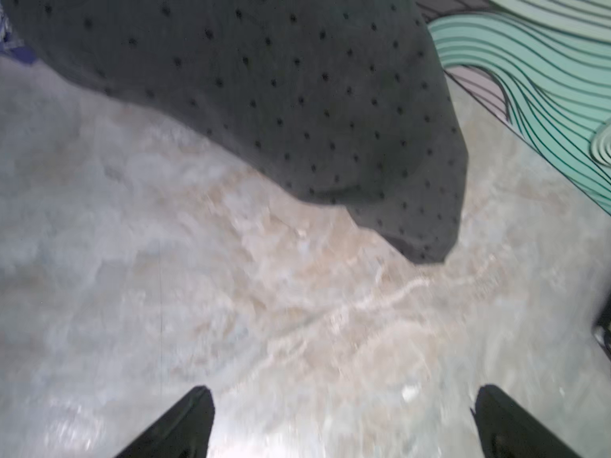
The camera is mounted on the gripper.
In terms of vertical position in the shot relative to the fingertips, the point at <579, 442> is further down.
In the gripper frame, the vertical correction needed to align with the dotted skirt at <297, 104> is 0.08 metres up.
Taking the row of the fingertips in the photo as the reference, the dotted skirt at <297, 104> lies above it.
